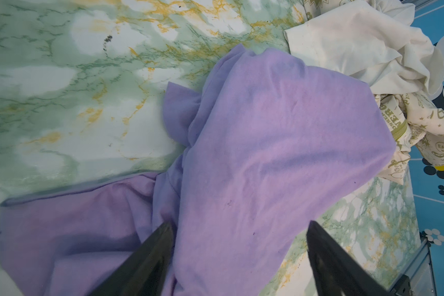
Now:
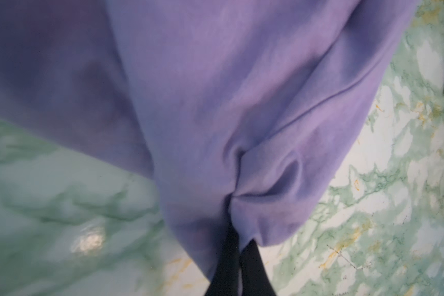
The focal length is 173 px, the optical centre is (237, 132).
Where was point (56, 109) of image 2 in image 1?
out of view
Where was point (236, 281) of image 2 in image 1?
on the gripper
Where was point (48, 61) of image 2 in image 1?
out of view
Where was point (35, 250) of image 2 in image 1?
out of view
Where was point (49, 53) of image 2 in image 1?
out of view
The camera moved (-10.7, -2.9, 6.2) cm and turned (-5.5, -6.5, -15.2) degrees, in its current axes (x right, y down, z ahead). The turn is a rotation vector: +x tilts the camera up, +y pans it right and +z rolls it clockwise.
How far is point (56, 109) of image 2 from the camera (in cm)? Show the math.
Match in image 1: out of view, so can't triangulate
Depth by eye ~ 6.5 cm
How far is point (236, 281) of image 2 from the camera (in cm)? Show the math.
Match in image 1: it moves with the camera, so can't triangulate
Depth by eye ~ 5.8 cm
